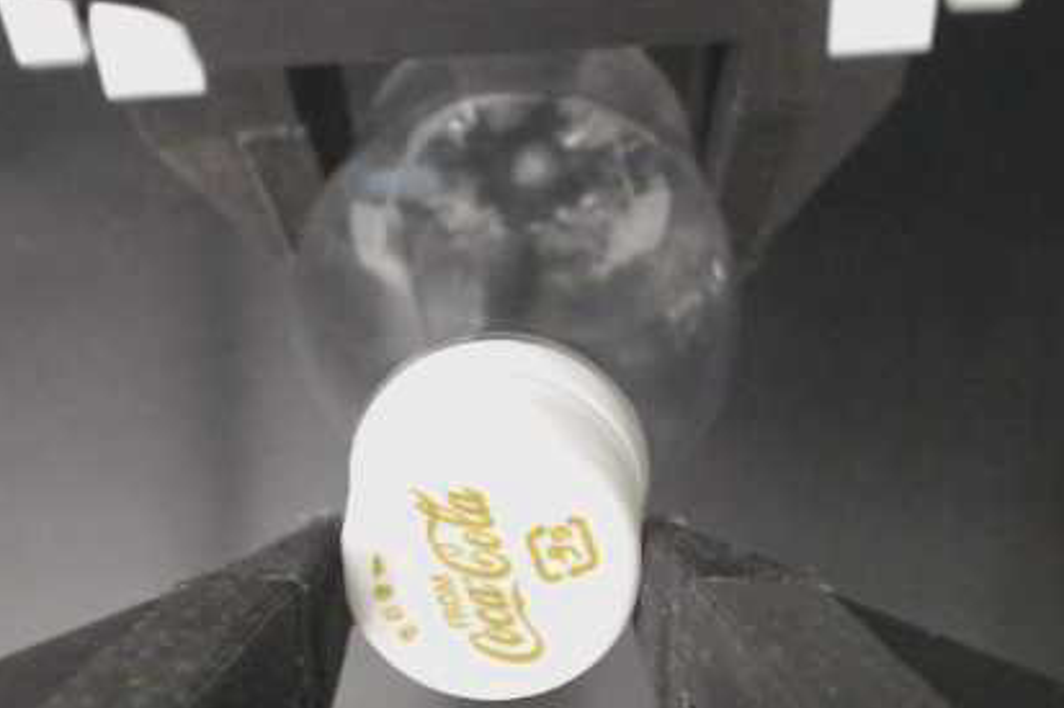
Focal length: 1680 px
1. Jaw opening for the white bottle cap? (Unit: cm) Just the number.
3.0
